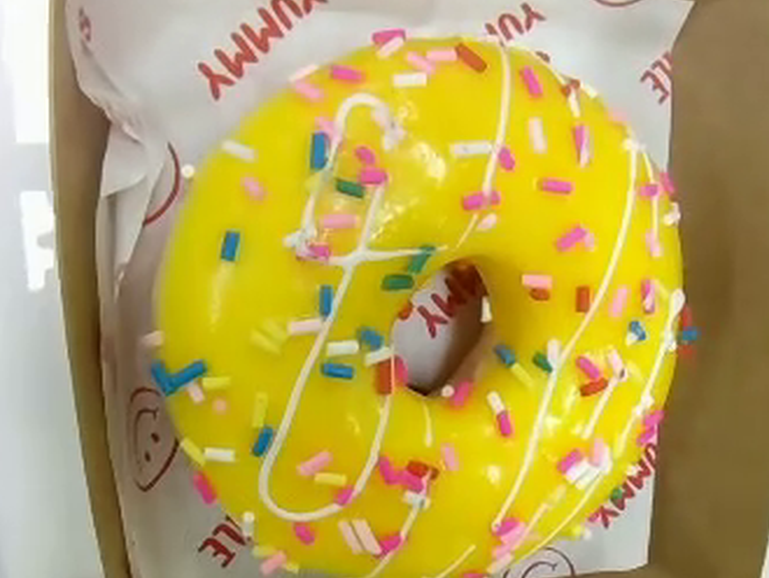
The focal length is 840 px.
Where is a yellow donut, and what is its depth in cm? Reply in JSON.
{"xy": [411, 159], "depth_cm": 11.3}
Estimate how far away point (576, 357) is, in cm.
13.0
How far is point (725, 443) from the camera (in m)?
0.168
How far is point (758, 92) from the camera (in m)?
0.145
